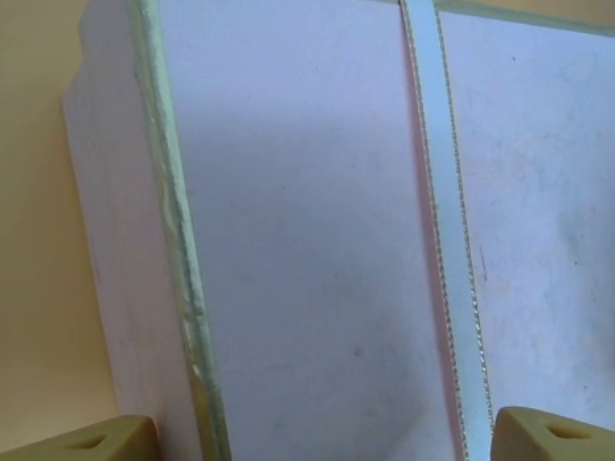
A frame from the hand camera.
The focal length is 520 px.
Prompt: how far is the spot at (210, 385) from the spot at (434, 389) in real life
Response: 1.8in

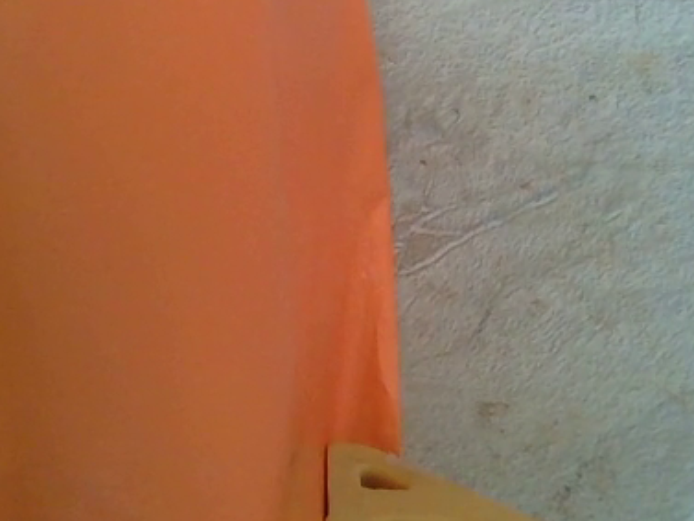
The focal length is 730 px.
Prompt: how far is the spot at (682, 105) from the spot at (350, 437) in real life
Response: 2.2in

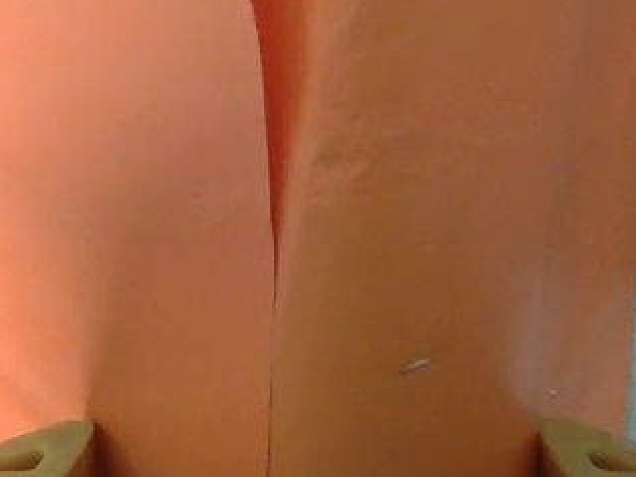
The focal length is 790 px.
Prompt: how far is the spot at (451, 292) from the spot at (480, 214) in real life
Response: 0.3in

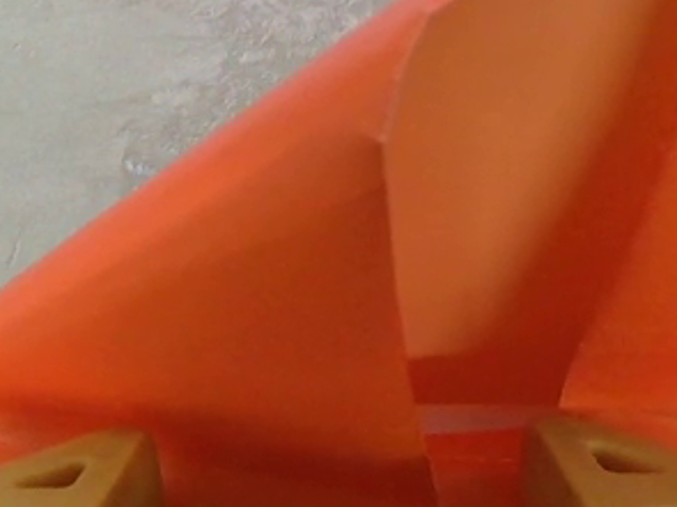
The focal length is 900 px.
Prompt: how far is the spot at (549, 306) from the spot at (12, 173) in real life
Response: 9.8in

